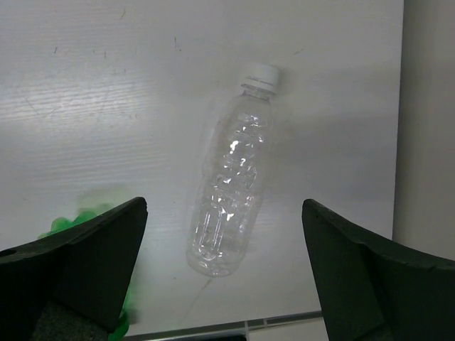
| depth of the bottle at pixel (x=231, y=190) | 311 mm |
| the bottle at pixel (x=231, y=190) aperture needed | 68 mm |
